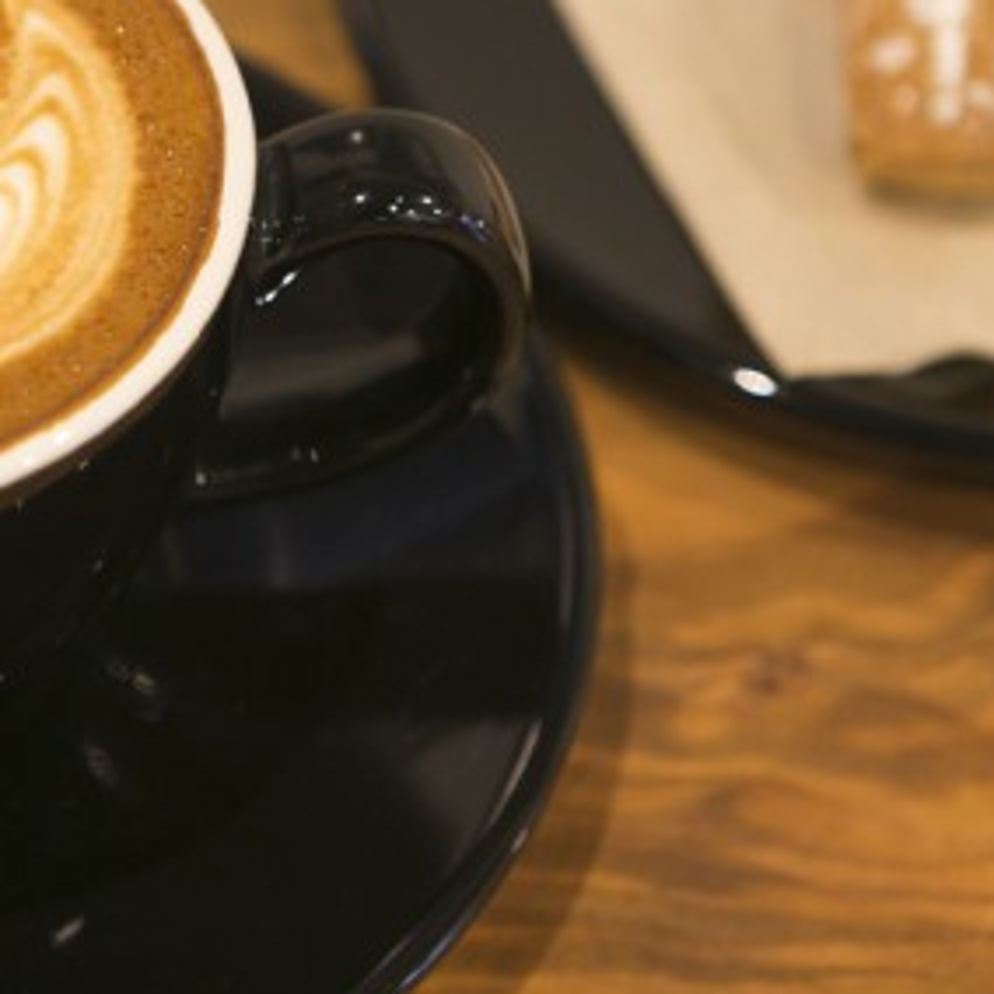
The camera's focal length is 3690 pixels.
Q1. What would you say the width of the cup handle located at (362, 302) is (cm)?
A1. 3.0cm

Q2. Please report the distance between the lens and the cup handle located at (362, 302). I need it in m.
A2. 0.410m

